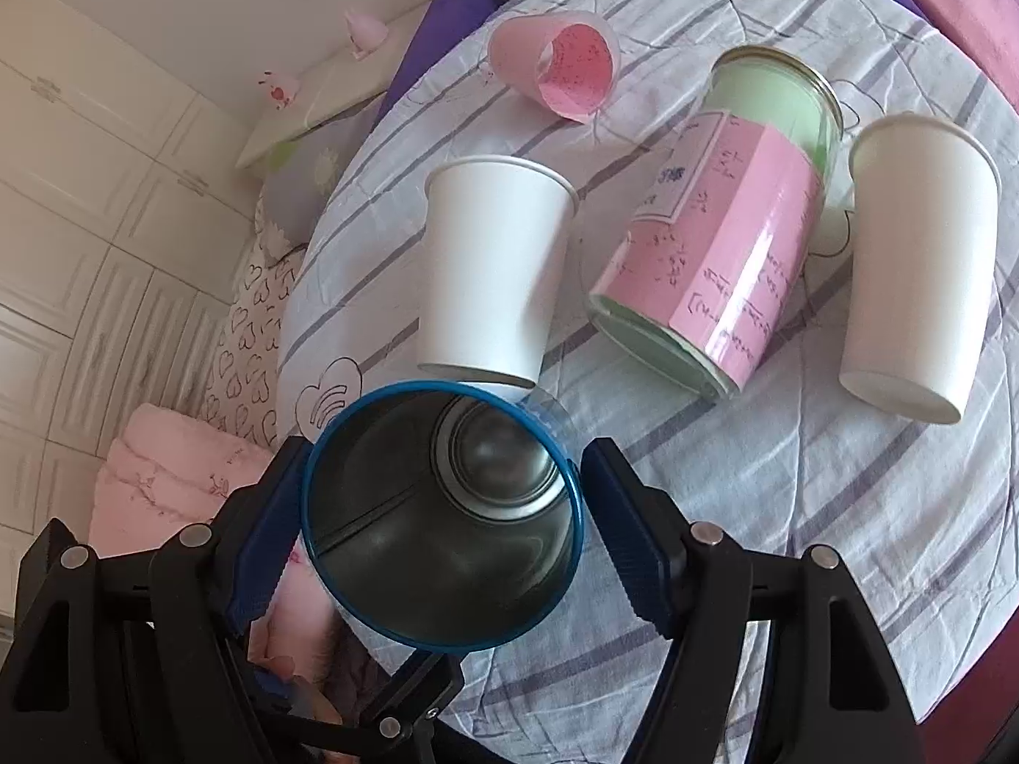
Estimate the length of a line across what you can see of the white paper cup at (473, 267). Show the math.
Physical size ≈ 5.5 cm
Endpoints: (425, 264), (560, 275)
Apparent size = sqrt((560 - 425)^2 + (275 - 264)^2) = 135 px
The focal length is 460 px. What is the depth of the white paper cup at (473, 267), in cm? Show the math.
Distance from the camera = focal length * physical size / apparent size = 460 * 5.5 / 135 = 18.7 cm
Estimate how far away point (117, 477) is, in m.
0.899
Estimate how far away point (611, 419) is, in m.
0.173
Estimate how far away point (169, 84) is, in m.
1.454
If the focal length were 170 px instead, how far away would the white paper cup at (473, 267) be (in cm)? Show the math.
Distance from the camera = focal length * physical size / apparent size = 170 * 5.5 / 135 = 6.9 cm
